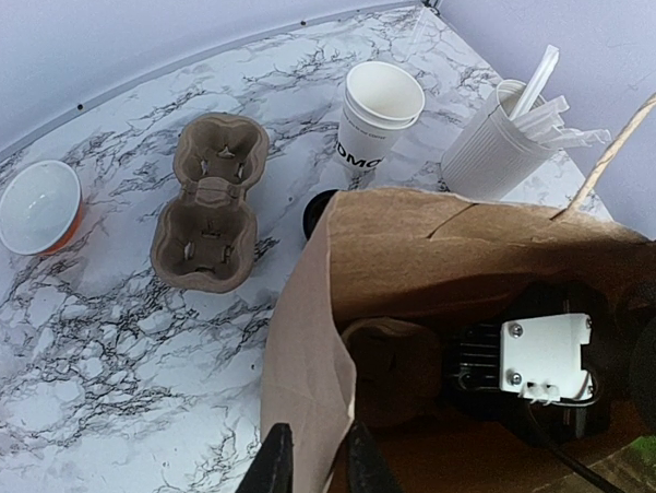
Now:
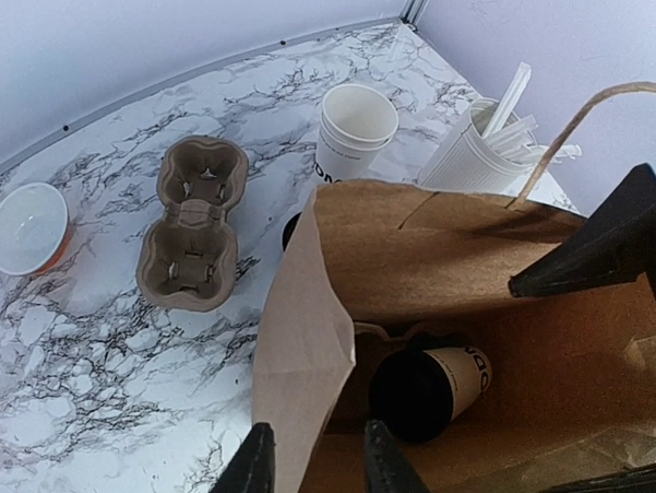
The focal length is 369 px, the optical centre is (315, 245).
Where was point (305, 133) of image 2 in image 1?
[326, 113]
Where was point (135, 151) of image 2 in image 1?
[151, 129]
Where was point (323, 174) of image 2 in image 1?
[345, 154]
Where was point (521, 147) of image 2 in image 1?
[551, 129]
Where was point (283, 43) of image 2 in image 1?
[303, 23]
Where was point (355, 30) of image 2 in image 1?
[376, 11]
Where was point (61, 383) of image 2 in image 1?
[70, 366]
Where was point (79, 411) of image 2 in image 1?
[88, 395]
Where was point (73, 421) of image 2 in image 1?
[82, 405]
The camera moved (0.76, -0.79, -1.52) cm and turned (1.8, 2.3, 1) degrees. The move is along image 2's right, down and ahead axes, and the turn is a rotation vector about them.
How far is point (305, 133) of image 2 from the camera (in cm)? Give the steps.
Same point in image 1: (326, 113)
Lens distortion: small
With the camera's turn undone = (326, 113) rotated by (-1.8, -2.3, -1) degrees = (309, 126)
Shift in y = 126 − 133 = -7 px, too small to triangulate
Depth ≈ 52.2 cm
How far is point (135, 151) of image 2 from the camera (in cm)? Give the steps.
Same point in image 1: (151, 129)
Lens distortion: too large to triangulate
Depth ≈ 46.0 cm
